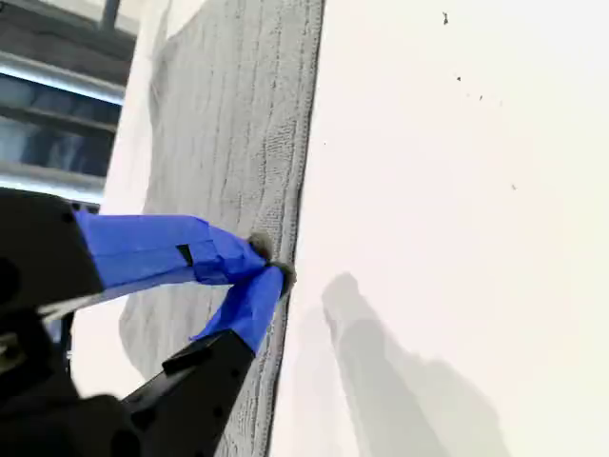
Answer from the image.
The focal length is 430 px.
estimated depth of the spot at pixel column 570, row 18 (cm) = 9.1
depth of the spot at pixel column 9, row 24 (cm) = 146.6
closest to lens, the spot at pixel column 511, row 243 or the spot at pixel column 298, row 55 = spot at pixel column 511, row 243
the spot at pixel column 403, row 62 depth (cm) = 13.2
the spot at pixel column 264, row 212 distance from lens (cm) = 19.2
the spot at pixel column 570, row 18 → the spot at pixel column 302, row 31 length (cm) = 11.6
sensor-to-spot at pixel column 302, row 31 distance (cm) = 18.3
